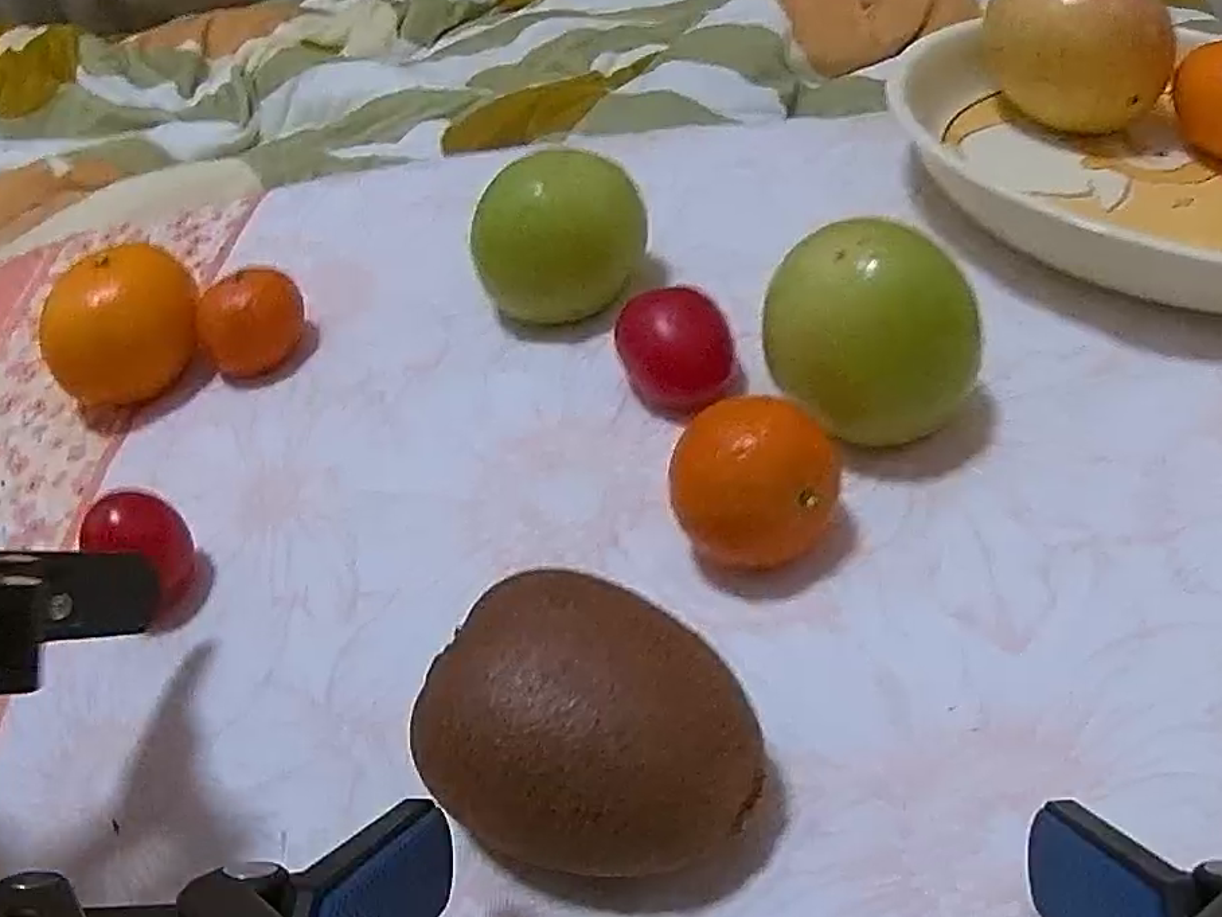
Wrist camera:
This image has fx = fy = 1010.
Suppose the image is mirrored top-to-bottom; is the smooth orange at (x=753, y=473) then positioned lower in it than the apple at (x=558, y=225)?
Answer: no
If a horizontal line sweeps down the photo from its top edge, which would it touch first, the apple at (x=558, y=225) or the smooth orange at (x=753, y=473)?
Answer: the apple
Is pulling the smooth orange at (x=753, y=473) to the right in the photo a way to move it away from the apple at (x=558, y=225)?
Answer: yes
